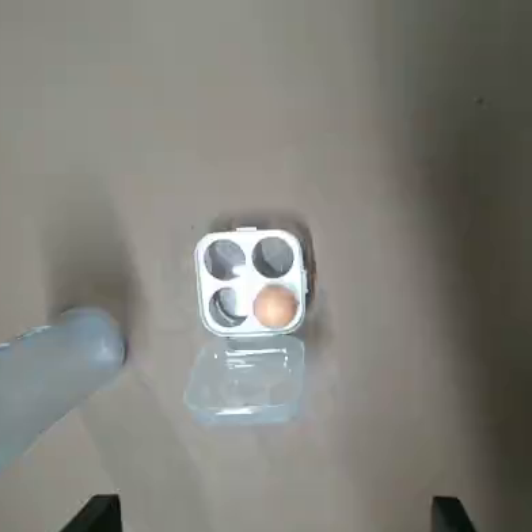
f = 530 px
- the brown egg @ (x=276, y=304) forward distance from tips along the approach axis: 14 inches
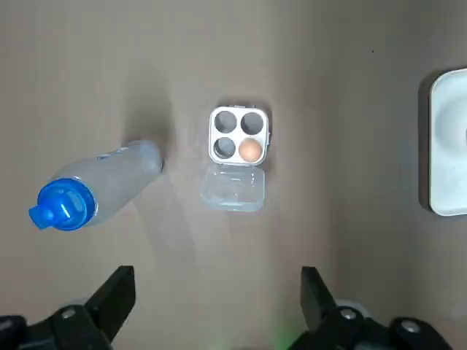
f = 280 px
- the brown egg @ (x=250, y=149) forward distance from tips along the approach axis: 14 inches
